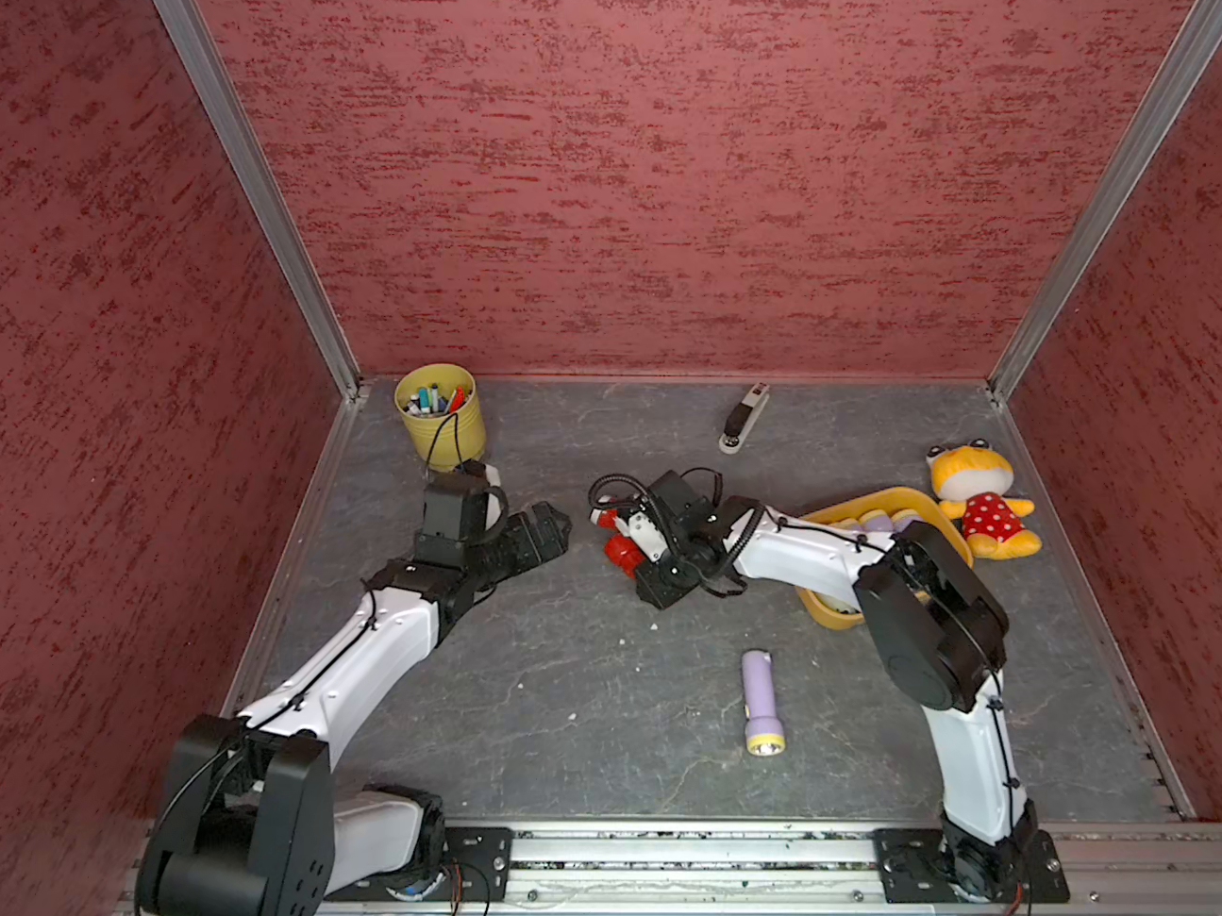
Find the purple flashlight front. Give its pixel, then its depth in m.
(764, 733), 0.820 m
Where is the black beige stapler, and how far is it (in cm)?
(742, 419), 111.6 cm
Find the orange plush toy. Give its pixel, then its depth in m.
(972, 481), 1.035 m
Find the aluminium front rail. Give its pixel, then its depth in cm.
(556, 864), 76.6 cm
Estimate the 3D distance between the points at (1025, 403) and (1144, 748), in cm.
58.4
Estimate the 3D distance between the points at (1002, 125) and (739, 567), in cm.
69.7
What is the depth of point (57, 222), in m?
0.647
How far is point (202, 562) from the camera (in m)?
0.865
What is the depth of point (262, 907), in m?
0.406
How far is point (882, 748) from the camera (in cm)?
84.2
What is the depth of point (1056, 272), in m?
1.066
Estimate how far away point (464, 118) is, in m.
0.894
